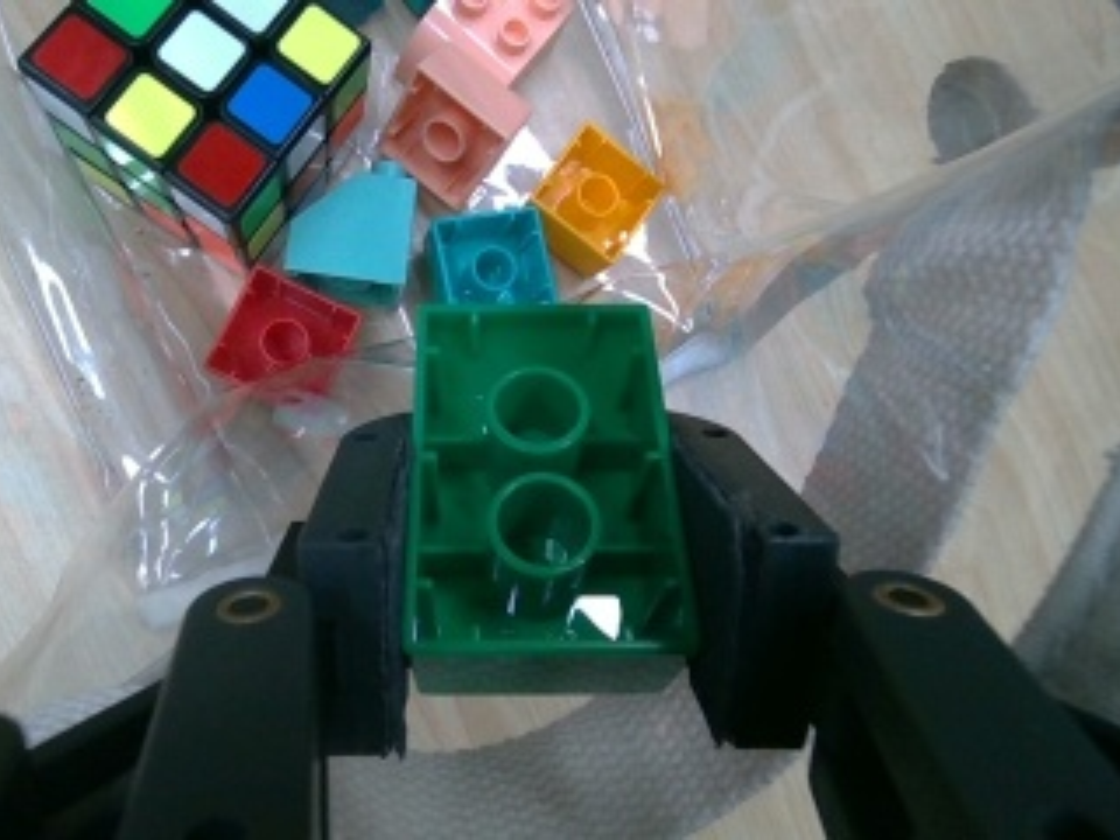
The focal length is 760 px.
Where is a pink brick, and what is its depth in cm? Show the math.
Position in the image: (460, 117)
Endpoints: (407, 94), (495, 158)
Size in the image = sqrt((495 - 407)^2 + (158 - 94)^2) = 109 px
Actual size ≈ 3.1 cm
Distance from the camera = focal length * actual size / size in the image = 760 * 3.1 / 109 = 21.6 cm
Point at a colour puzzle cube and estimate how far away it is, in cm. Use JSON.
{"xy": [197, 92], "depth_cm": 16.8}
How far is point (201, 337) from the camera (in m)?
0.220
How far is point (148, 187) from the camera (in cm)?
18.4
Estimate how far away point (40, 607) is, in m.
0.206
